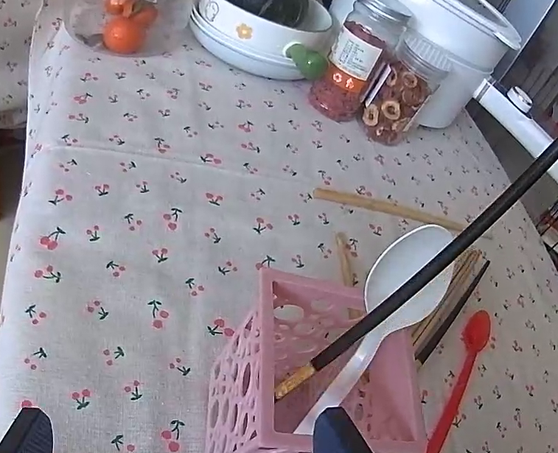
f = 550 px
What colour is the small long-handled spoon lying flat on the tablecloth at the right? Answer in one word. Red
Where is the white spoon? The white spoon is in the pink perforated basket.
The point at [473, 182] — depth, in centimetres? Approx. 55.9 centimeters
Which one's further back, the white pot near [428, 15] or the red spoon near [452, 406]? The white pot
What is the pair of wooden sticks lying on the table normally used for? Chopsticks are normally used for picking up food and eating it.
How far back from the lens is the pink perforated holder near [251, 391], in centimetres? Approx. 17.1 centimeters
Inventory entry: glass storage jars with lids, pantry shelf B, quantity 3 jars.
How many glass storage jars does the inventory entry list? The inventory entry lists 3 jars.
